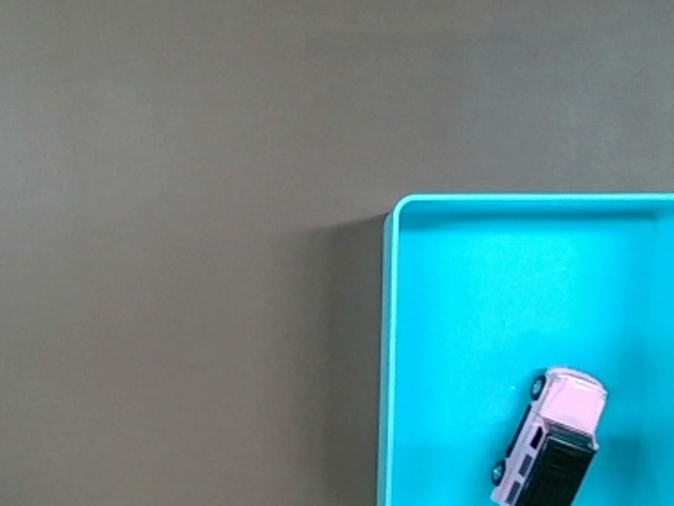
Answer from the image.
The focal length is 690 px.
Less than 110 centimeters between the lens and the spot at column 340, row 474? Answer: Yes
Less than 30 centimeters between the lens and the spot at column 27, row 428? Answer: No
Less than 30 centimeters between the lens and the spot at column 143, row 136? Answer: No
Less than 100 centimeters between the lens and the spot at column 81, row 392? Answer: Yes
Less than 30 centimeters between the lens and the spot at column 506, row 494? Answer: No
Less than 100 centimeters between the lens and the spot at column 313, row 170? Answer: Yes
